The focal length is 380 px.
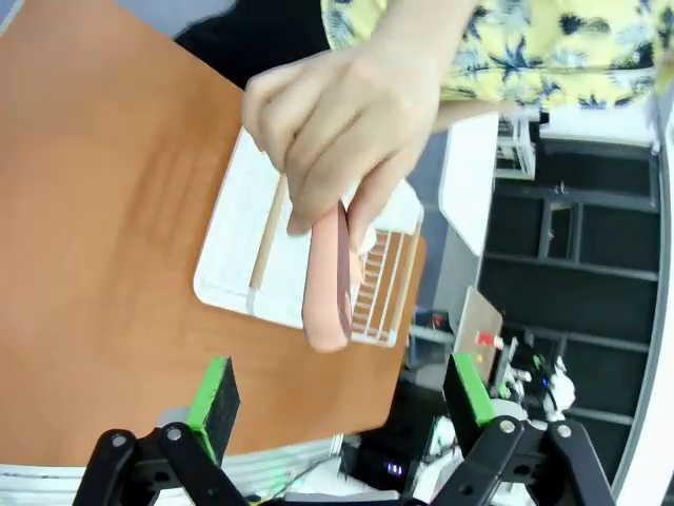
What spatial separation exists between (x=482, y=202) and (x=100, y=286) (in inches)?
59.37

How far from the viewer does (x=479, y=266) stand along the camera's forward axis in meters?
4.81

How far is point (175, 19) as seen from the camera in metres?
1.14

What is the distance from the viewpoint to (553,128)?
15.538 feet

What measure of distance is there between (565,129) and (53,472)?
237.39 inches

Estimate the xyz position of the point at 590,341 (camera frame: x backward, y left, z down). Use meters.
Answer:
(-3.744, -2.994, 0.966)

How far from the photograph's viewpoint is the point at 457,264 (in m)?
4.04

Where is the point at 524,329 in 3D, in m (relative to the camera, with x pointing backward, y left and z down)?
(-4.303, -2.343, 0.874)

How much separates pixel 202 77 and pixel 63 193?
0.840ft

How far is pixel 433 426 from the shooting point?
1.83 m

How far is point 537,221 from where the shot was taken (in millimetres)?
4622

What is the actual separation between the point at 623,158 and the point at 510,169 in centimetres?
170.8

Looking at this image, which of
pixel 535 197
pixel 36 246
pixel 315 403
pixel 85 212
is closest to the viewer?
pixel 36 246

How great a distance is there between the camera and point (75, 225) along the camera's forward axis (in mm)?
374

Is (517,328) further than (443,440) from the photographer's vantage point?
Yes

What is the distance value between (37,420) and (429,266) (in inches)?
128.02

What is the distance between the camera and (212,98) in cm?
50.6

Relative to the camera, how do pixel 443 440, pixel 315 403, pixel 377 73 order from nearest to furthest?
pixel 377 73
pixel 315 403
pixel 443 440

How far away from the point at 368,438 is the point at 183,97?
207.6cm

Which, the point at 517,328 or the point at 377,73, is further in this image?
the point at 517,328

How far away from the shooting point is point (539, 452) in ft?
0.31

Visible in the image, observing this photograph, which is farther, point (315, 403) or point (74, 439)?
point (315, 403)

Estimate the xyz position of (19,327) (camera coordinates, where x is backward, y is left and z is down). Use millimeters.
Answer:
(-321, 359, 77)
